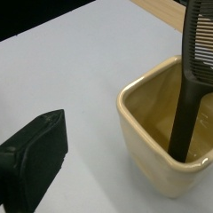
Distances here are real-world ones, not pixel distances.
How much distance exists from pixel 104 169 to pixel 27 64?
238 mm

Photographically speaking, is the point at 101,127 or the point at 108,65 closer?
the point at 101,127

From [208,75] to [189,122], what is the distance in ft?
0.133

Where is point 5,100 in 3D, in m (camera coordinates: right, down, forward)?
(-0.152, -0.009, 0.320)

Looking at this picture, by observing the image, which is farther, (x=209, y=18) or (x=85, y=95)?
(x=85, y=95)

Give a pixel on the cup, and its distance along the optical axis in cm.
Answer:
(153, 156), 12.5 cm

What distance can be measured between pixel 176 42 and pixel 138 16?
0.110 meters

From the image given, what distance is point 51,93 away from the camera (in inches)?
12.26

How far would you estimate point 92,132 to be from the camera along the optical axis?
0.259 meters

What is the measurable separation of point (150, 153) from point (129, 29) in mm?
302

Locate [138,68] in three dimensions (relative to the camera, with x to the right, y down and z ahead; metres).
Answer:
(0.052, -0.061, 0.309)

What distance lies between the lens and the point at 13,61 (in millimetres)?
369

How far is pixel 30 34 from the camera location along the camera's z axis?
40.8 cm

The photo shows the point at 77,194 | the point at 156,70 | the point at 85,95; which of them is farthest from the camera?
the point at 85,95

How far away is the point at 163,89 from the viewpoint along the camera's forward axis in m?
0.185

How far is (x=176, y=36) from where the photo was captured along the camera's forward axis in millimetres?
336

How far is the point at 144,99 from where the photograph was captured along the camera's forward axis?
175 millimetres

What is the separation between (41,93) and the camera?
315 millimetres
